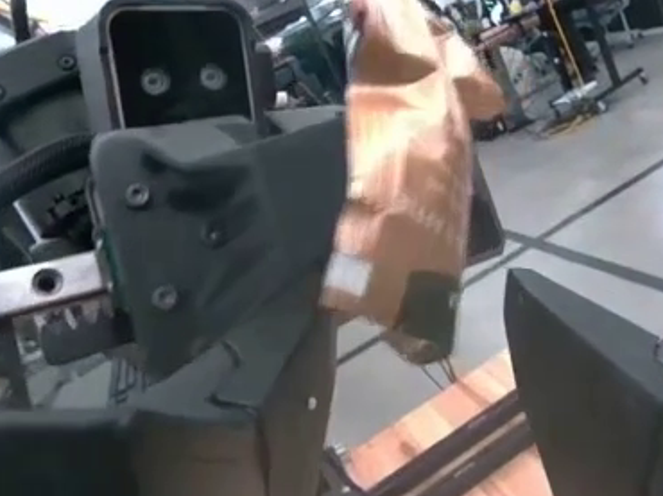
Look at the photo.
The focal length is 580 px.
1. In the wrist view, how should the gripper be shifted to sit in line with the copper tea packet?
left by 0.2 cm, up by 3.9 cm
